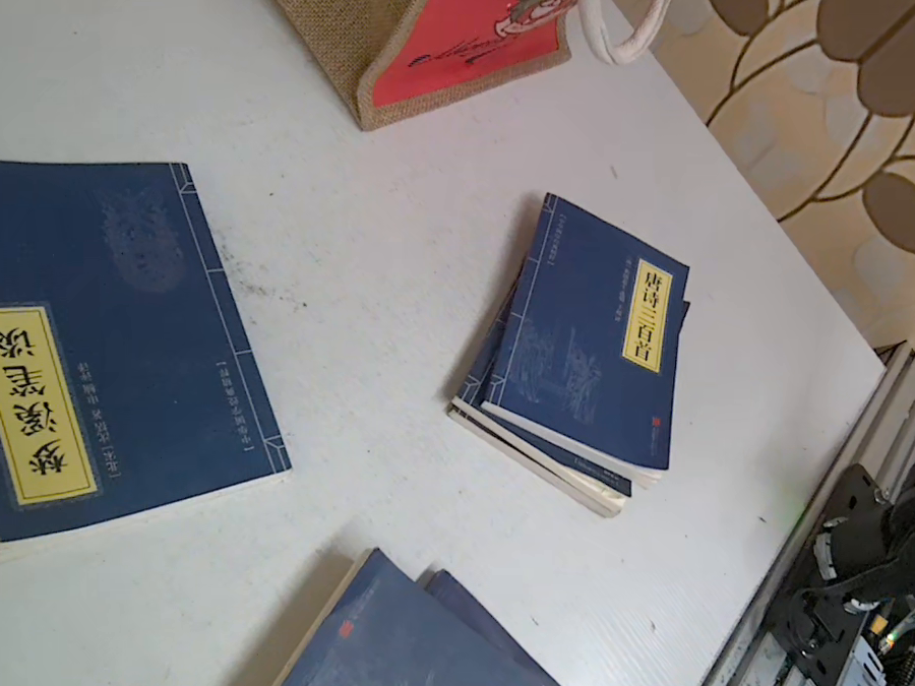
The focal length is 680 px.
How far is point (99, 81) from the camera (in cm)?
39.9
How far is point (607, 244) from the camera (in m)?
0.518
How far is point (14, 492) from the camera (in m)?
0.288
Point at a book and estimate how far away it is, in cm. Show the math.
Location: (118, 419)
Opposite edges: (55, 165), (143, 515)
Size in pixels = sqrt((143 - 55)^2 + (515 - 165)^2) = 361 px
Physical size ≈ 18.3 cm
Distance = focal length * physical size / size in pixels = 680 * 18.3 / 361 = 34.5 cm
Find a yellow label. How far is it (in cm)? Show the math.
Location: (50, 465)
Opposite edges: (5, 307), (59, 499)
Size in pixels = sqrt((59 - 5)^2 + (499 - 307)^2) = 199 px
Physical size ≈ 9.1 cm
Distance = focal length * physical size / size in pixels = 680 * 9.1 / 199 = 31.1 cm
